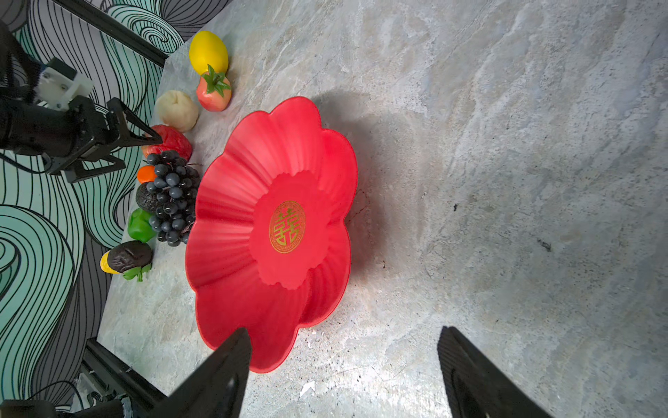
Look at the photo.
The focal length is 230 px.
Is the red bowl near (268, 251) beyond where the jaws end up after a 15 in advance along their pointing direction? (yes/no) no
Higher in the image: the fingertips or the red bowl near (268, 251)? the red bowl near (268, 251)
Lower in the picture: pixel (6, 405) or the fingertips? pixel (6, 405)
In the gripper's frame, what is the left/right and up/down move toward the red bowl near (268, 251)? 3.6 in left; 3.4 in down
